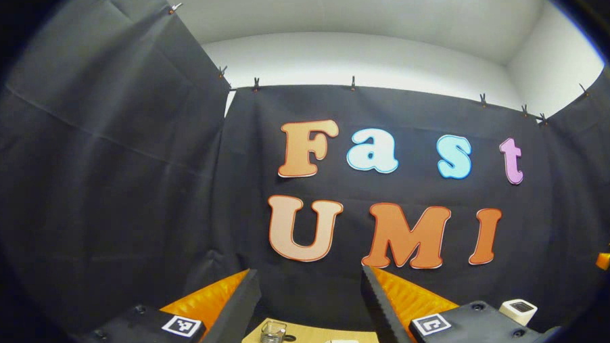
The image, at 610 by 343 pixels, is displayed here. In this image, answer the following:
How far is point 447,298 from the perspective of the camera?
64.8 centimetres

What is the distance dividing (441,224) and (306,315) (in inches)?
29.17

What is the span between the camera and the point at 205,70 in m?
0.871

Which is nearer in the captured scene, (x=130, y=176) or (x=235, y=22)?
(x=130, y=176)

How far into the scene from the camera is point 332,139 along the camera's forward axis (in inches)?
39.71

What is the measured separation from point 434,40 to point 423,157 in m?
2.225

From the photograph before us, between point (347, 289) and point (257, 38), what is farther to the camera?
point (257, 38)

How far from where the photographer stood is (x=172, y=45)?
1.876ft

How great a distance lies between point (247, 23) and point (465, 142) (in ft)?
9.160

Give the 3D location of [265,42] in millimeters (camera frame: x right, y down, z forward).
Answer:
(-511, -1894, 2297)

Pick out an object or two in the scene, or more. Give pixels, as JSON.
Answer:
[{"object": "glass jar", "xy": [273, 333]}]

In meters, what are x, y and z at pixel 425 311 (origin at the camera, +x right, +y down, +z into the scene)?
(0.063, 0.083, 0.077)

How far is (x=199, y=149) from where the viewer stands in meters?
0.891

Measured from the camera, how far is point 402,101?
1.001 m

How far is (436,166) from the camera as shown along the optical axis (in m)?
0.839

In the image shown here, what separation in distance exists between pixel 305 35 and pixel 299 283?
2.857m

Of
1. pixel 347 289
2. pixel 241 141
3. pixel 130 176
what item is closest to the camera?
pixel 130 176

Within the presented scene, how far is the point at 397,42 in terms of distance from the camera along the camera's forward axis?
1983 mm
